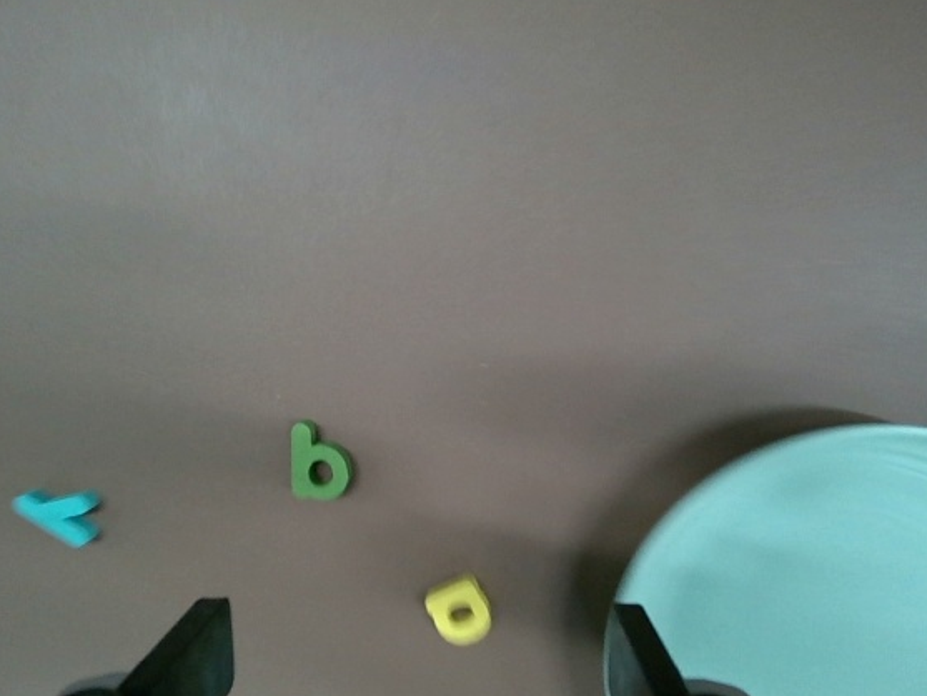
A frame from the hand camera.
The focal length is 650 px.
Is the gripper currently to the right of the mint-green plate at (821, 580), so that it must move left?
no
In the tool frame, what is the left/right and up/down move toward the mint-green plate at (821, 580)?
15.9 cm right, then 3.4 cm down
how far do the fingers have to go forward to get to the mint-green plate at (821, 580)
~9.8 cm
